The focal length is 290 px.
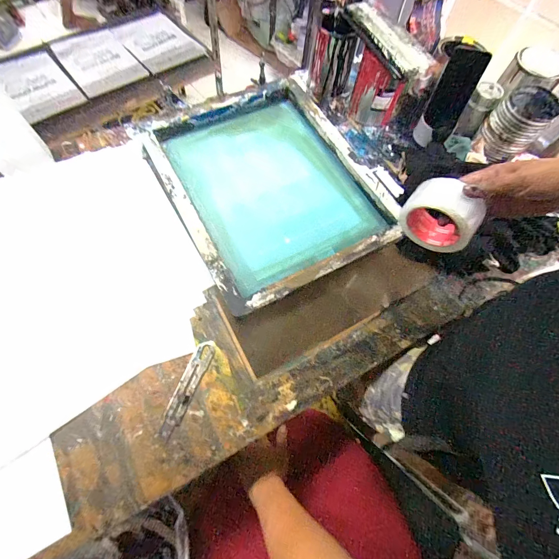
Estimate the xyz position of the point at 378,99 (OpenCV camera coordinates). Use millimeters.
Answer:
(226, -412, 670)

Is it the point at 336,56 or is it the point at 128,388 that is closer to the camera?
the point at 128,388

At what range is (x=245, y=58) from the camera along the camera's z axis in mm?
2040

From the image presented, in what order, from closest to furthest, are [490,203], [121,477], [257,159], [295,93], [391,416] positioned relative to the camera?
1. [490,203]
2. [121,477]
3. [391,416]
4. [257,159]
5. [295,93]

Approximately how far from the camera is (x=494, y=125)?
25.29 inches

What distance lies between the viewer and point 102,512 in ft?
1.361

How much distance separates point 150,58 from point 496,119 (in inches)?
57.36

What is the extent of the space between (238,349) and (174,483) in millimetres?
212

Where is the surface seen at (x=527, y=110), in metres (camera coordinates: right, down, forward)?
(0.492, -0.336, 0.580)

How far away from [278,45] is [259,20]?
512mm

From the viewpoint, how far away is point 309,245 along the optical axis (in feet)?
1.999

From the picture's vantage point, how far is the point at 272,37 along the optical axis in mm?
1913

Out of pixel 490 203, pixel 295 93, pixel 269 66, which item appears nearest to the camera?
pixel 490 203

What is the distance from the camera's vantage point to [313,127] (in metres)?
0.717

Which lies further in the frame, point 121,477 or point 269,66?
point 269,66

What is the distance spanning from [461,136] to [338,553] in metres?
0.817

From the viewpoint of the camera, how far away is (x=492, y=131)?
0.646 m

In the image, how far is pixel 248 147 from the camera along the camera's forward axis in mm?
664

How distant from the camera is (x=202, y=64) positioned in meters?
1.429

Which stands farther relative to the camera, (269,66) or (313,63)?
(269,66)

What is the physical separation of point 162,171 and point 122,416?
470 millimetres

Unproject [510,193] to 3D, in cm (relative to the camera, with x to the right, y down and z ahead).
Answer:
(29.2, -10.8, 37.0)

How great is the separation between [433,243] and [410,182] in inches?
10.24
